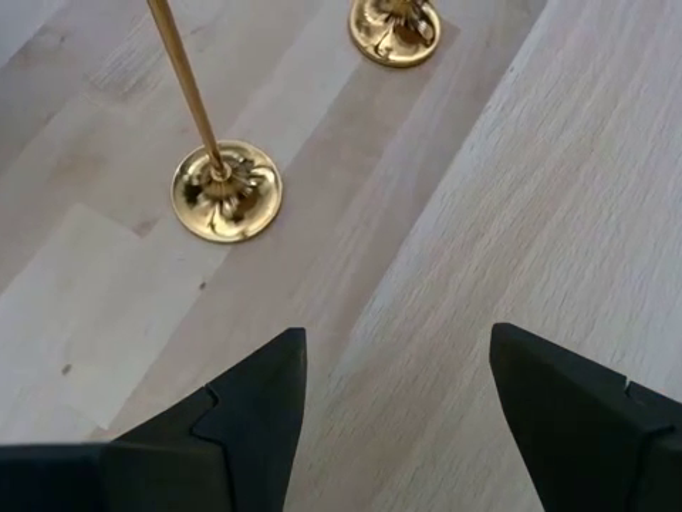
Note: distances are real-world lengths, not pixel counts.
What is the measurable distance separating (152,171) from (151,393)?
0.439 feet

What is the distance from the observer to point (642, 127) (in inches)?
13.16

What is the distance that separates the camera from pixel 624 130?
0.332 m

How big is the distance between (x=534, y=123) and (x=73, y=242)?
0.315 m

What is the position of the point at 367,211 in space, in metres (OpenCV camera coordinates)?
(0.017, -0.029, 0.297)

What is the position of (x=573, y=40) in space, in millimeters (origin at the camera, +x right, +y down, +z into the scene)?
(179, -166, 349)

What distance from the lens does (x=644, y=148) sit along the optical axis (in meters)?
0.329

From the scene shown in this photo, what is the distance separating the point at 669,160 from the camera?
329 millimetres

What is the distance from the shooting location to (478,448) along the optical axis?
0.266m

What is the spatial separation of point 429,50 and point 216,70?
0.491 feet

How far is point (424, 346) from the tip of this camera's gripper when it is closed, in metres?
0.177

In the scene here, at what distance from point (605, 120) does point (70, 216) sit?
1.213 ft

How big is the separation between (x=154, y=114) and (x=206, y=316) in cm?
13.7

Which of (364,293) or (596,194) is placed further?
(596,194)

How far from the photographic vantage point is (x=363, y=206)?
11.72 inches

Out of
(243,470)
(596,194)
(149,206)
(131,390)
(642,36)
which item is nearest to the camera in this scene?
(243,470)

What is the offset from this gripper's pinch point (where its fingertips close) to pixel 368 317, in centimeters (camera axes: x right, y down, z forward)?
(0.4, 1.7, 17.1)

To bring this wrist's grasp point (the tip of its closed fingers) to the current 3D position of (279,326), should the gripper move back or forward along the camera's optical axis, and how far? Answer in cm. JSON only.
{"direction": "forward", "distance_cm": 16.5}

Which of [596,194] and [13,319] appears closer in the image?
[13,319]

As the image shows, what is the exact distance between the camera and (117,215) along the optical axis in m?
0.281

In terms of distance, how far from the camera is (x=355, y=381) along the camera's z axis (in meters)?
0.269

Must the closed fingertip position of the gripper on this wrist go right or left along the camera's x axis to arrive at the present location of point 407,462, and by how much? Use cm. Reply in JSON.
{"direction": "right", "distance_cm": 2.5}

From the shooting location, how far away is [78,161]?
0.942 feet

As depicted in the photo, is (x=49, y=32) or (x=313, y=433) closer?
(x=313, y=433)

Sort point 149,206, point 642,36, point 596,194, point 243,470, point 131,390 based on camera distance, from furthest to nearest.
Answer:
point 642,36 > point 596,194 > point 149,206 > point 131,390 > point 243,470

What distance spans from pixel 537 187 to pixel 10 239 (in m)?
0.334

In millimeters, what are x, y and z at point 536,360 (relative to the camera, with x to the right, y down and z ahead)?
(36, 19, 83)
